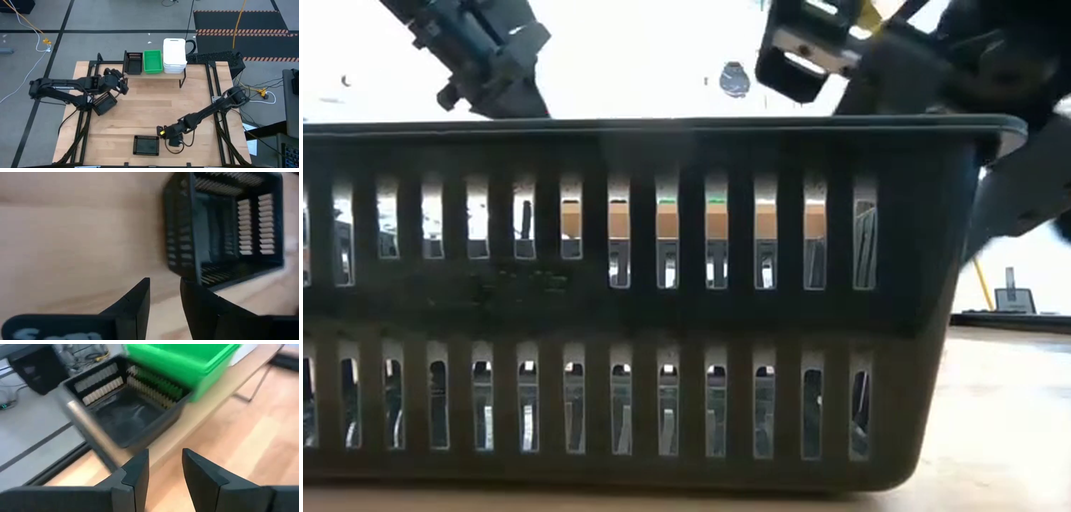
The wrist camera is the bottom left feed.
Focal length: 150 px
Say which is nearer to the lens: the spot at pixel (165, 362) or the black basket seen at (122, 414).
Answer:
The spot at pixel (165, 362) is nearer the lens.
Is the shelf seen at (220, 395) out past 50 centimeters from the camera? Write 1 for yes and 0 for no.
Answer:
0
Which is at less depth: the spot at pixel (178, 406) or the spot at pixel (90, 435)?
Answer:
Going with the spot at pixel (178, 406).
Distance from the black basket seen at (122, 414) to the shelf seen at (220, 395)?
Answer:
That's roughly 15.9 centimeters.
